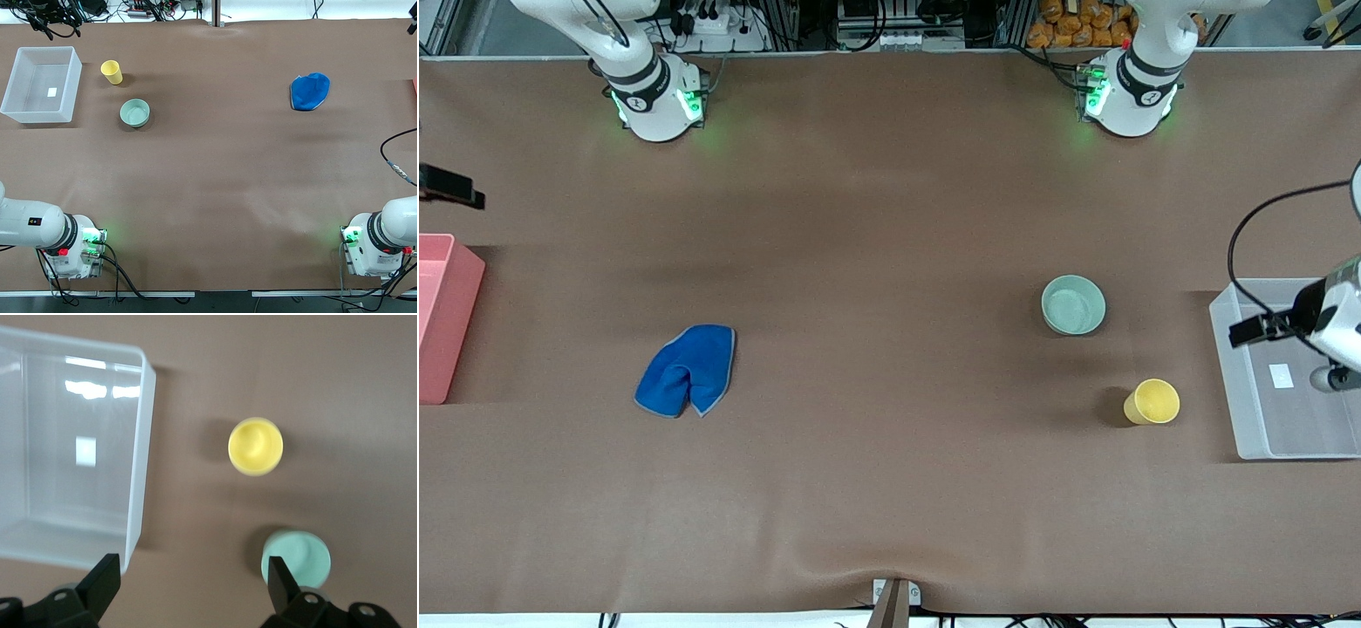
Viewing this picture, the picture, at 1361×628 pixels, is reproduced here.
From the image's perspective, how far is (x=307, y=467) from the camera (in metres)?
0.443

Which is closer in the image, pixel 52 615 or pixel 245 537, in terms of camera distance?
pixel 52 615

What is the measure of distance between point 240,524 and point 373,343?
369 millimetres

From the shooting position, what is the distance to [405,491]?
449 millimetres

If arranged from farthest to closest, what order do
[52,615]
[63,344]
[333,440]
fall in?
1. [333,440]
2. [63,344]
3. [52,615]

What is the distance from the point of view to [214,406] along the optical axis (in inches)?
16.66

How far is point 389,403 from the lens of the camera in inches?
16.38

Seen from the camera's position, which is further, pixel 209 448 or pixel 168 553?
pixel 168 553

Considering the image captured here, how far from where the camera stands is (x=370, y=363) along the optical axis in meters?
0.403

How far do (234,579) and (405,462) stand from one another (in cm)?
37.8

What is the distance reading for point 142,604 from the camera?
0.513 metres

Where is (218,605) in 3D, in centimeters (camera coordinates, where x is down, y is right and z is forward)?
(26.6, 1.6, 50.9)

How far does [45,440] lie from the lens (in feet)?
1.446

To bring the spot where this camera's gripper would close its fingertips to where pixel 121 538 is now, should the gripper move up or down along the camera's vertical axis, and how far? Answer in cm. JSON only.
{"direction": "down", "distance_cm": 5.7}

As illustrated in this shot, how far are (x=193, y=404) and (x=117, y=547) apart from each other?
0.279 m

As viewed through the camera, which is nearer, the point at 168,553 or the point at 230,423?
the point at 230,423

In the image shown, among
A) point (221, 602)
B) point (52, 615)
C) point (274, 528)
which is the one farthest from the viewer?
point (221, 602)

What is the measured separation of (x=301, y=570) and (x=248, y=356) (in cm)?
39.7

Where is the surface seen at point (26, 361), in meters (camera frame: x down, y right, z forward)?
(-0.185, -0.303, 0.412)

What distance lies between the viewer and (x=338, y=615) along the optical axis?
0.332 ft

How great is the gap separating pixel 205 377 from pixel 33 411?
11.83 inches

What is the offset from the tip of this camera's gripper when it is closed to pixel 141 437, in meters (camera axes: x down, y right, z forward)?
(-0.115, -0.090, 0.198)

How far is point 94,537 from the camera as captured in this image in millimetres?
455

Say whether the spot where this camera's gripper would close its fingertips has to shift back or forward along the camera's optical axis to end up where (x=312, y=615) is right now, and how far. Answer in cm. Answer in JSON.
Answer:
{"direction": "back", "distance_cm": 7.0}

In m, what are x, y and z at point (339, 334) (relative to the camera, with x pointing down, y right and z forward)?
(-0.221, 0.203, 0.395)

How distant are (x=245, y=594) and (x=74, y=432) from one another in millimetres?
441

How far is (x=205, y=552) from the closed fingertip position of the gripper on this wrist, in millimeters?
331
